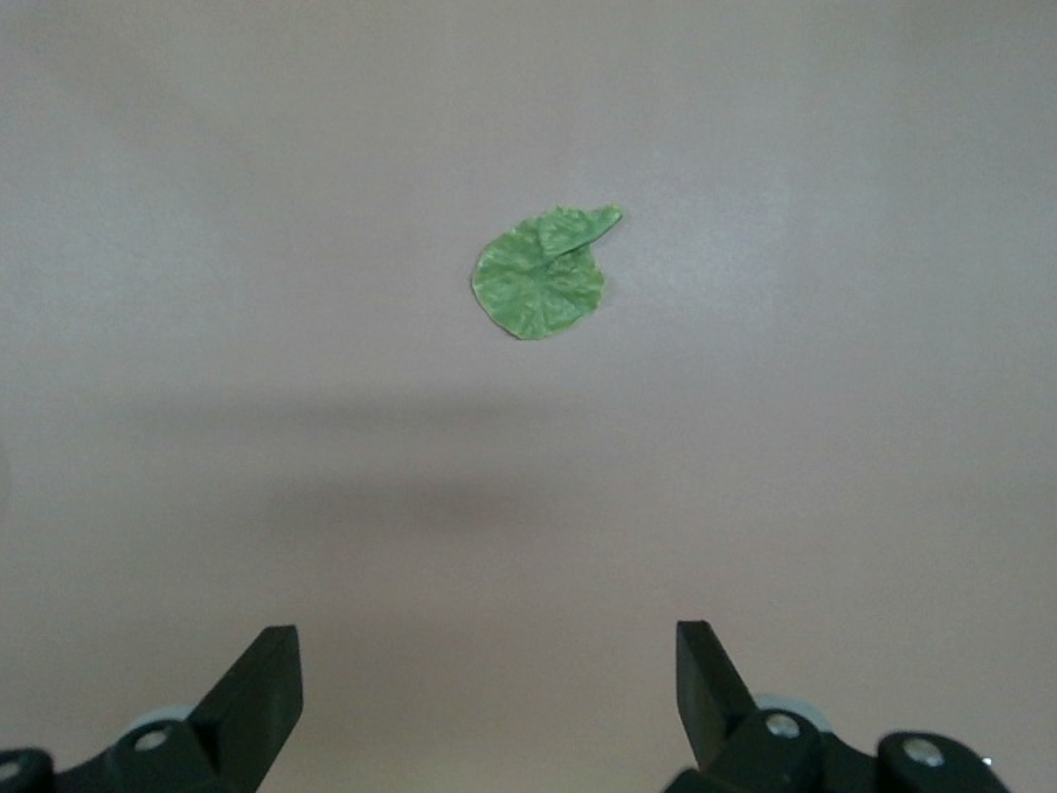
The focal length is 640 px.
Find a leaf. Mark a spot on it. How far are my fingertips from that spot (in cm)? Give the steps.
Where the fingertips would meet: pixel (490, 631), depth: about 16.4 cm
Leaf: pixel (534, 289), depth: about 58.4 cm
Ahead = object depth - fingertip depth = 58.4 - 16.4 = 42.0 cm
Right of the fingertips: about 1.2 cm
Down from the fingertips: about -15.9 cm
Total distance = sqrt(ahead^2 + right^2 + down^2) = sqrt(42.0^2 + 1.2^2 + (-15.9)^2) = 44.9 cm
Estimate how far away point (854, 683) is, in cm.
62.4
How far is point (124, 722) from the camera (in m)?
0.660
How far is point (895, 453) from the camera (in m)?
0.591
